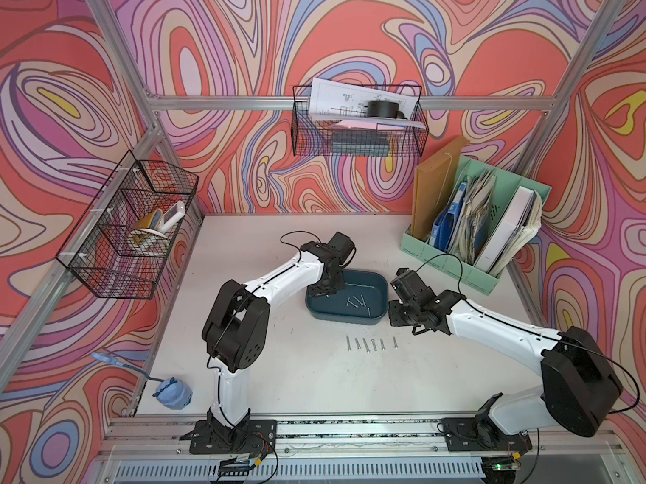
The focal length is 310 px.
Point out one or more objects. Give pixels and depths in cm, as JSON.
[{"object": "white binder", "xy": [518, 209], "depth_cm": 87.3}, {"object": "blue folder", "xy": [443, 230], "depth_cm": 99.6}, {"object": "green file organizer box", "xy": [475, 221], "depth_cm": 91.2}, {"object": "stack of papers in organizer", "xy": [479, 185], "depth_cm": 95.1}, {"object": "brown cardboard folder", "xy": [432, 178], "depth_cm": 89.0}]
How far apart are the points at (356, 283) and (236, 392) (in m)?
0.52
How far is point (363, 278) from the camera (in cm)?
100.0
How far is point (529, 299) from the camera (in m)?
1.04
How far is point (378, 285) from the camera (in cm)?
97.5
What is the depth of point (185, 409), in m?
0.80
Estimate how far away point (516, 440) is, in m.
0.74
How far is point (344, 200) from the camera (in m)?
1.23
